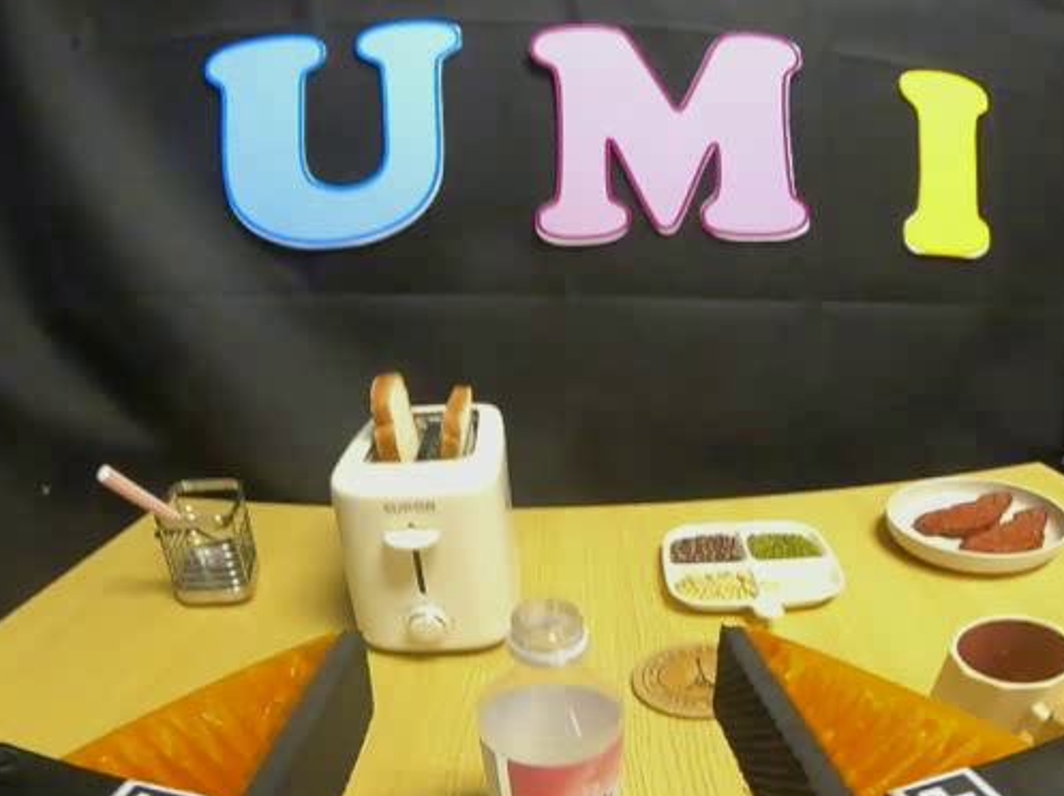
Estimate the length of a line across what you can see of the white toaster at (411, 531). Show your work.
Physical size: about 12.0 cm
Endpoints: (340, 539), (513, 522)
Size in pixels = sqrt((513 - 340)^2 + (539 - 522)^2) = 174 px
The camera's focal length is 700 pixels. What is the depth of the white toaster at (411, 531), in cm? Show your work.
Depth = focal length * physical size / size in pixels = 700 * 12.0 / 174 = 48.3 cm
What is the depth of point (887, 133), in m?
0.862
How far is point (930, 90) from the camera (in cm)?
86.3
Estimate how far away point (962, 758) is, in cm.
7.6
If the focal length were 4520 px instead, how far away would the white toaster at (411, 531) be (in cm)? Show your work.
Depth = focal length * physical size / size in pixels = 4520 * 12.0 / 174 = 311.7 cm
